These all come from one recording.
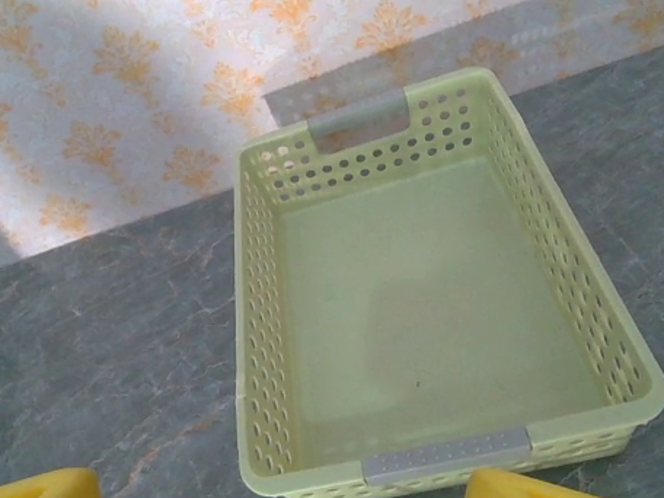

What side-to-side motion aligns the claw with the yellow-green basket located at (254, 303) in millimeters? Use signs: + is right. -19
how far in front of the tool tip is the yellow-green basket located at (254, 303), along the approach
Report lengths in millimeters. 274
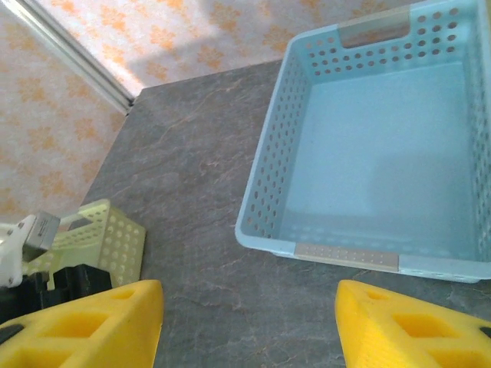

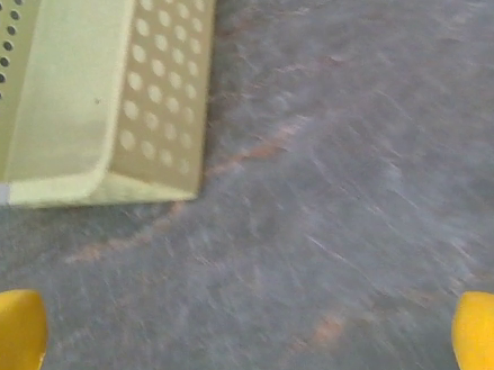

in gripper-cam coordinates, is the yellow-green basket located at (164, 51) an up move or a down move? up
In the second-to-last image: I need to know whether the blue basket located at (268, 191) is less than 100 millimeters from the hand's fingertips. nope
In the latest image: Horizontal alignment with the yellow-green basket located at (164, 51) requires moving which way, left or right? left
